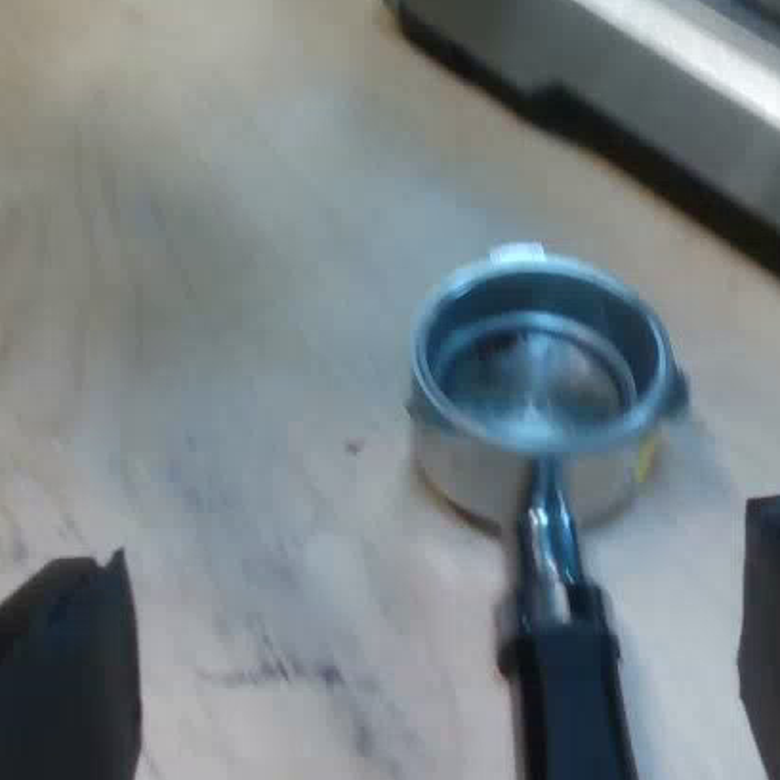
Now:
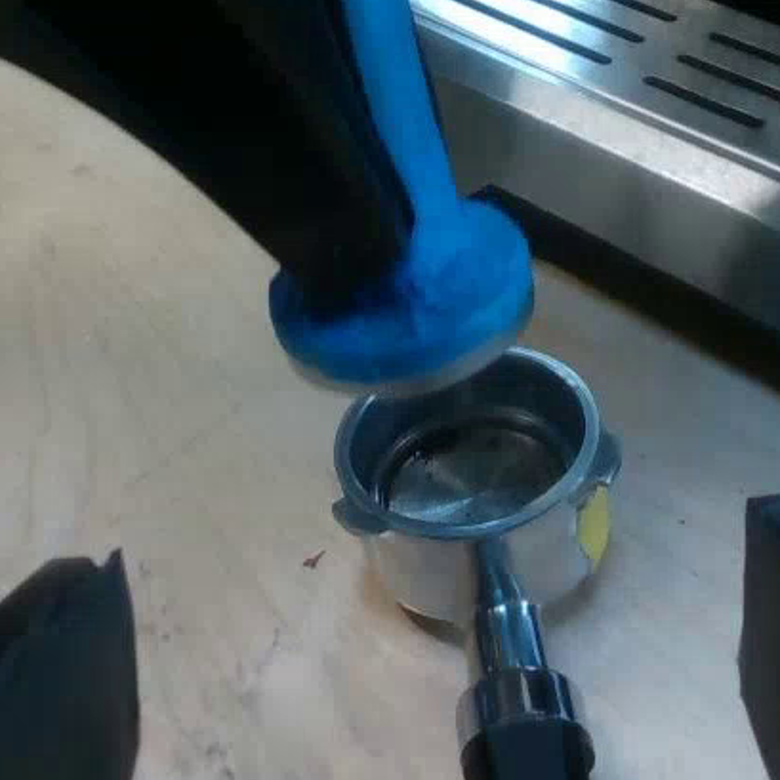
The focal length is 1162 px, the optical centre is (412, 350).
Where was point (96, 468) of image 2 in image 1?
[146, 334]
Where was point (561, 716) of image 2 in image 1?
[595, 626]
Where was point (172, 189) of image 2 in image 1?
[226, 50]
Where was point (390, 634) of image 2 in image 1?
[428, 527]
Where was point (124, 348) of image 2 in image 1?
[175, 214]
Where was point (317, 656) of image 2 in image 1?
[358, 542]
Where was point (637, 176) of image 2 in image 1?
[714, 95]
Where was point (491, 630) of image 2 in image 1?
[533, 537]
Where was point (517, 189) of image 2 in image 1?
[586, 92]
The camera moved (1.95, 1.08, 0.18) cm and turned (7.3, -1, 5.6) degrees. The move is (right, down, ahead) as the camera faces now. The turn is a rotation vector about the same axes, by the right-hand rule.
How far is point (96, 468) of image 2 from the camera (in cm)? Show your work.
In image 1: (146, 334)
Lens distortion: small
Without the rotation = (146, 334) rotated by (-7.3, 1, -5.6) degrees = (172, 507)
Parallax in x = 172 - 96 = 76 px
Pixels from centre = 172 - 412 = -240 px
Depth = (focal length · move right - pixels from centre · move ahead) / parallax = (1162 · 1.95 - (-240) · 0.18) / 76 = (2265.9 - (-43.2)) / 76 = 2309.1 / 76 = 30.4 cm
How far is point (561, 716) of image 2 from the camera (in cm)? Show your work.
In image 1: (595, 626)
Lens distortion: small
Without the rotation = (595, 626) rotated by (-7.3, 1, -5.6) degrees = (658, 768)
Parallax in x = 658 - 561 = 97 px
Pixels from centre = 658 - 412 = 246 px
Depth = (focal length · move right - pixels from centre · move ahead) / parallax = (1162 · 1.95 - 246 · 0.18) / 97 = (2265.9 - 44.28) / 97 = 2221.62 / 97 = 22.9 cm
